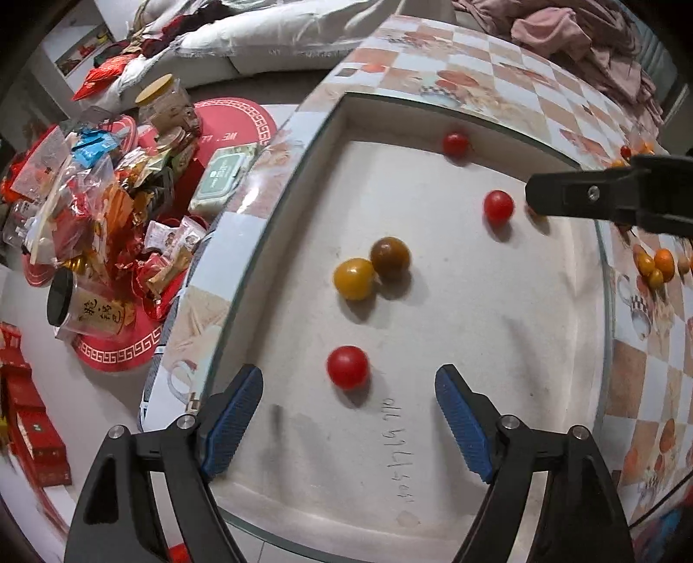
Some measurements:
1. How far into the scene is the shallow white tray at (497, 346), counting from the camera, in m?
0.136m.
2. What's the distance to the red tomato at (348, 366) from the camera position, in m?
0.122m.
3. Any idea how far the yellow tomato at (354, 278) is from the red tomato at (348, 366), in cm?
4.3cm.
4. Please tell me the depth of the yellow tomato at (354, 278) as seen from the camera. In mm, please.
134mm.
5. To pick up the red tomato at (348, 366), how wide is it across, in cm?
2.0cm.
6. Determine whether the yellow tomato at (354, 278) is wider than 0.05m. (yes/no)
No.
